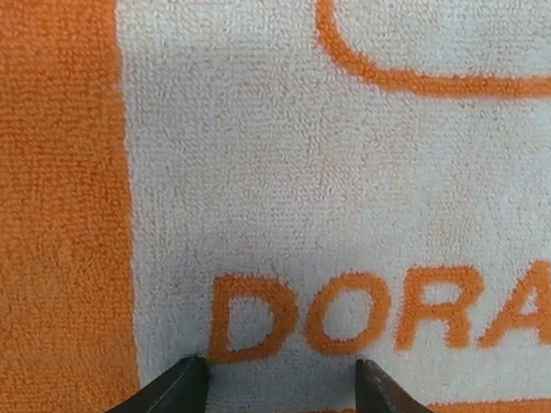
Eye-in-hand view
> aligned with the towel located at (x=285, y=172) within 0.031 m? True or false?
False
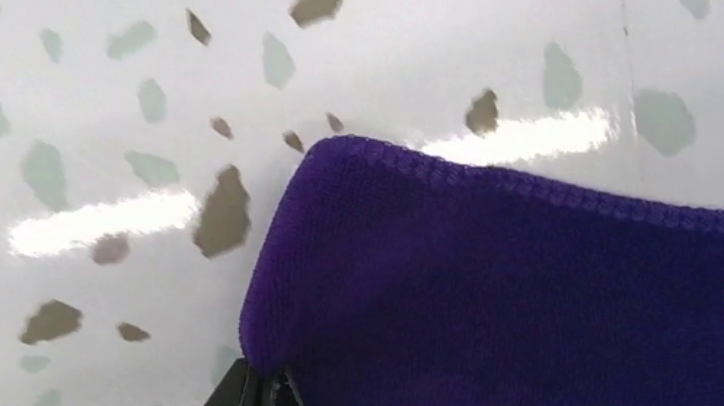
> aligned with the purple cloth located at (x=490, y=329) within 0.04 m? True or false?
False
